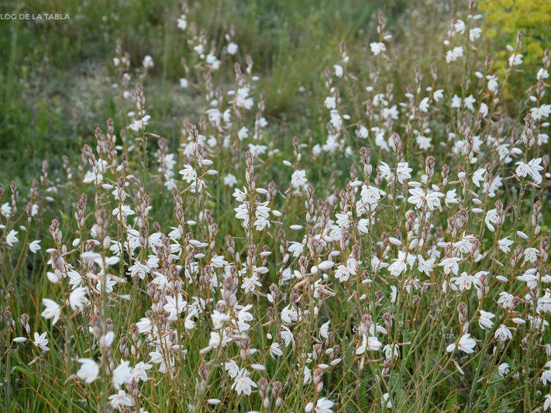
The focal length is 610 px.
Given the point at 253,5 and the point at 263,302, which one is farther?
the point at 253,5

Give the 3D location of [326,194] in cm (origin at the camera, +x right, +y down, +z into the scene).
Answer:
(31, -7, 362)

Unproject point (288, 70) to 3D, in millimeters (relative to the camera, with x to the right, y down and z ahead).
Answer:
(137, -1410, 6300)

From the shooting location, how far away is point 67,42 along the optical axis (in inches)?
260

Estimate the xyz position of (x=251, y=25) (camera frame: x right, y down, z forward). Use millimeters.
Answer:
(-283, -2127, 7142)

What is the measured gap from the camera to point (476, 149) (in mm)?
3288

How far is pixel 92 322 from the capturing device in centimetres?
143

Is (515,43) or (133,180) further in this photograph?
(515,43)

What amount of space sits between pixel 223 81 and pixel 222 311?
16.8 ft

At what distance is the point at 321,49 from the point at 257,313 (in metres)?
5.15

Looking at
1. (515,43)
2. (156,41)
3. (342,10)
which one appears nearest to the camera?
(515,43)

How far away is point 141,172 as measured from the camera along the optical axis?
13.0ft

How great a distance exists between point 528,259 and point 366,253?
2.03ft

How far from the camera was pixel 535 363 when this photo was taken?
8.07ft

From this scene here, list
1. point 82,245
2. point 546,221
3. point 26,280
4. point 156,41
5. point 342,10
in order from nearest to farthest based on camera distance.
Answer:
1. point 82,245
2. point 26,280
3. point 546,221
4. point 156,41
5. point 342,10

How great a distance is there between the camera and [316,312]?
1.87 meters

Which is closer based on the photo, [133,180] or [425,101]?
[133,180]

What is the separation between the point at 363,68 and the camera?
243 inches

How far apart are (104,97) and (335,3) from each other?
3808 mm

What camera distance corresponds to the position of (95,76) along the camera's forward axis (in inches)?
253

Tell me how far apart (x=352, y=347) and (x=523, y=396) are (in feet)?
2.39

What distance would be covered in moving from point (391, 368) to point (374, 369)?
0.16m

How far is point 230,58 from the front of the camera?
272 inches
